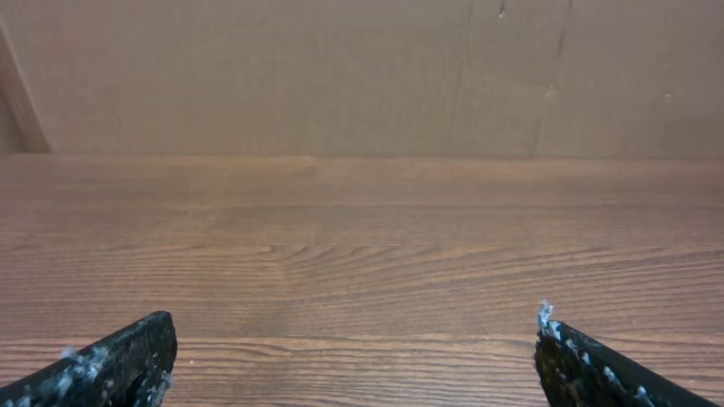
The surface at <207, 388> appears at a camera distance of 259 millimeters.
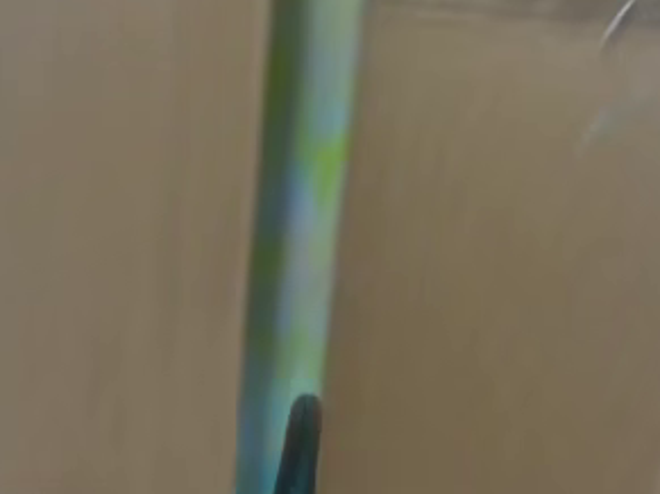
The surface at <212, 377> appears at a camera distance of 425 millimeters.
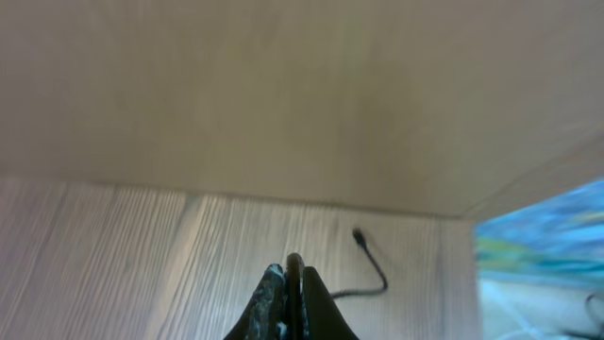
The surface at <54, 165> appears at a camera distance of 426 millimeters.
